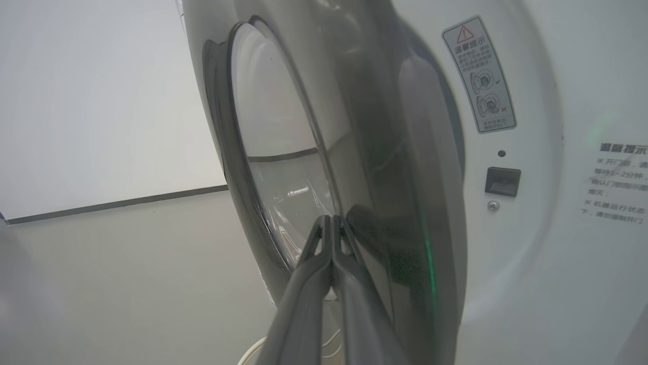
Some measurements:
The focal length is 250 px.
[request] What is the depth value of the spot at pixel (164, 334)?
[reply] About 738 millimeters
